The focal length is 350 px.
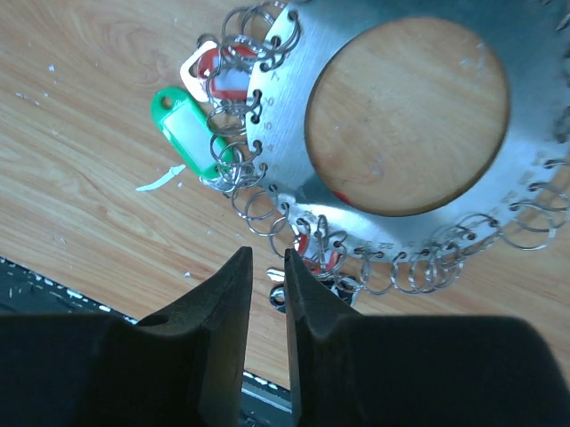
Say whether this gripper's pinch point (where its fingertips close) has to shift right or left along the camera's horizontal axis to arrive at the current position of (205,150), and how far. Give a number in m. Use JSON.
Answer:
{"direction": "left", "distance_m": 0.031}

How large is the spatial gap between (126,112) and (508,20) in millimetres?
171

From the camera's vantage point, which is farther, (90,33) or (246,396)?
(246,396)

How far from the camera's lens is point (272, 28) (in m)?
0.143

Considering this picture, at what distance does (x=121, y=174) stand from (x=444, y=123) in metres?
0.165

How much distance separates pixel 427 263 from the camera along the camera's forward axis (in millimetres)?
184

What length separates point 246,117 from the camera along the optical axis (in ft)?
0.529

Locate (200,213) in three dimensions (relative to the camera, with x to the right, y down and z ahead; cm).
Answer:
(-4.5, 0.1, 19.2)

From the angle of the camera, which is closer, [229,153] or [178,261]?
[229,153]

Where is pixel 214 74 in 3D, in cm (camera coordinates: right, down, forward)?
(-3.1, -6.2, 15.6)

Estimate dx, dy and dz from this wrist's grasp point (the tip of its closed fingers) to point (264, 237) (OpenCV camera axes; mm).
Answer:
(-3, -5, 43)

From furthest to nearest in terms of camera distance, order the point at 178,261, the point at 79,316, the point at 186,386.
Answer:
the point at 178,261 > the point at 186,386 > the point at 79,316

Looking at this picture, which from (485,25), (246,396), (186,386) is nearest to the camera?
(186,386)

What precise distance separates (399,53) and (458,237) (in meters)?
0.092

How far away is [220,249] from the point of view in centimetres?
20.1

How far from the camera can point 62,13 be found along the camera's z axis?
6.13 inches

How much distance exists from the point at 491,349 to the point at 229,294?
0.237 feet

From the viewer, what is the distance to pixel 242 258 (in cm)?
12.9

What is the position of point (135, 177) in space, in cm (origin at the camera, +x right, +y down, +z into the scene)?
(-8.0, -1.8, 18.8)

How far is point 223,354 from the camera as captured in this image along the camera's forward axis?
0.087 m

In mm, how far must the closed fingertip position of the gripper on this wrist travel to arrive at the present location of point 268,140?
55

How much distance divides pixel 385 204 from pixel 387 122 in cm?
4.1

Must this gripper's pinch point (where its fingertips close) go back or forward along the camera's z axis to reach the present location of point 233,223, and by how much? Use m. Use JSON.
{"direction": "forward", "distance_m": 0.043}

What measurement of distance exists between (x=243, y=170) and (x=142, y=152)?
0.055m

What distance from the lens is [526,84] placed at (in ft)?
0.456

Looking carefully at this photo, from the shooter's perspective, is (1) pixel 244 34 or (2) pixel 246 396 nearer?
(1) pixel 244 34

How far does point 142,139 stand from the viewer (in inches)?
6.98
